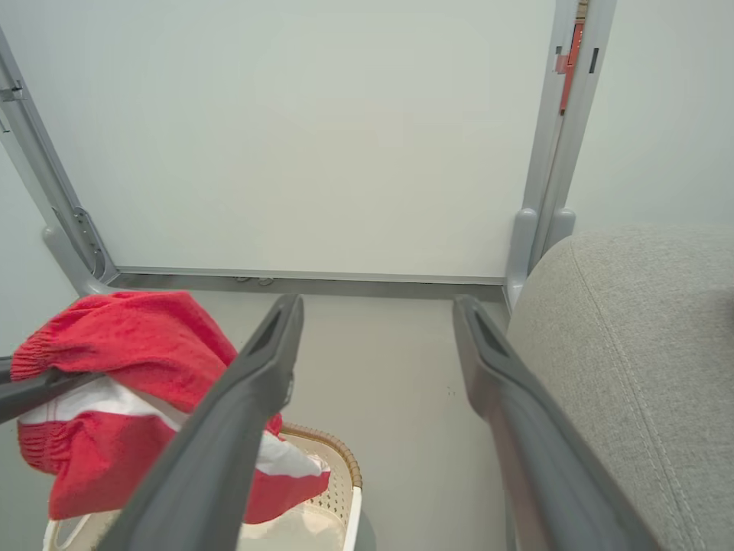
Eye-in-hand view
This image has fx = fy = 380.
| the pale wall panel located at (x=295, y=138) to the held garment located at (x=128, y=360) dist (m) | 0.571 |
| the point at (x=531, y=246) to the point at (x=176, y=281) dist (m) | 0.857 |
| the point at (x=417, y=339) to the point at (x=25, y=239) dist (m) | 0.773 |
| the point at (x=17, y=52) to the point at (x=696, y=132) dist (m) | 1.189 |
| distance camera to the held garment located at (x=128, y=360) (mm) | 195 |
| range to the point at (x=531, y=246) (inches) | 28.7 |
